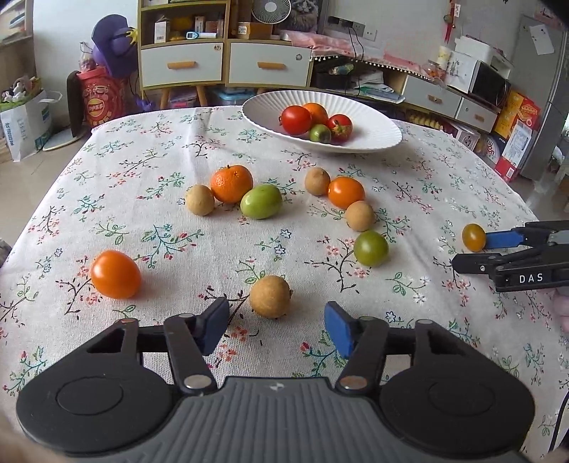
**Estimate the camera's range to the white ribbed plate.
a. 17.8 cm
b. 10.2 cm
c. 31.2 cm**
c

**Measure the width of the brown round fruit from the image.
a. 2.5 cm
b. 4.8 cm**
a

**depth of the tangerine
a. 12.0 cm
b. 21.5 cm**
b

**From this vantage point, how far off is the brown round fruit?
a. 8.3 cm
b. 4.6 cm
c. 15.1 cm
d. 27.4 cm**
c

